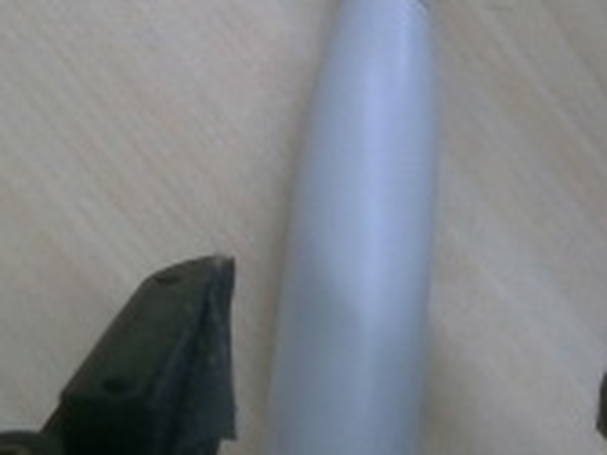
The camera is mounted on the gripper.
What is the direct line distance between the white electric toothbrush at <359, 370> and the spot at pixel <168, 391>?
5.9cm
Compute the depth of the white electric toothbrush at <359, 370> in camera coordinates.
12.7cm
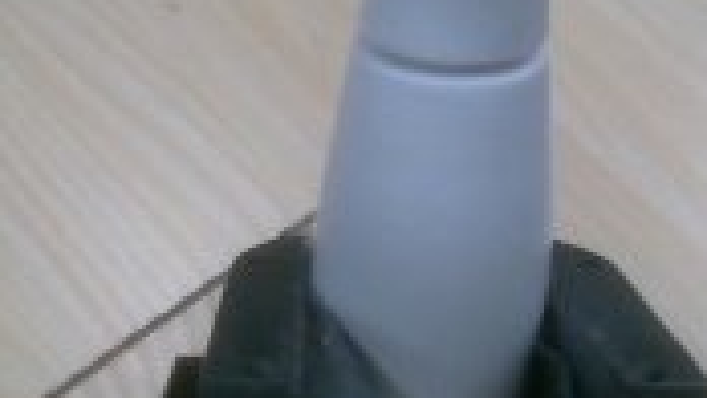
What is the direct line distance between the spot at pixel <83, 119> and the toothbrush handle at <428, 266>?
27.8cm
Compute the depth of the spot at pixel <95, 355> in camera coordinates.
28.0cm
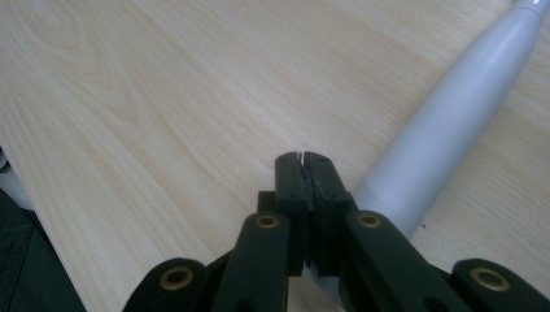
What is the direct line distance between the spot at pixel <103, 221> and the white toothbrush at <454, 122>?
16.6cm
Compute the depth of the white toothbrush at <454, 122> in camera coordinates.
12.2cm
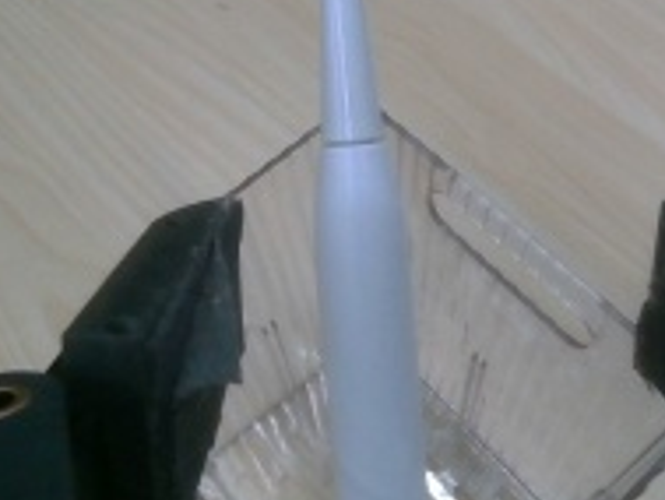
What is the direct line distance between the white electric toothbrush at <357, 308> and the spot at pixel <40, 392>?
12.3cm
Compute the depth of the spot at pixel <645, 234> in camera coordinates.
30.3cm
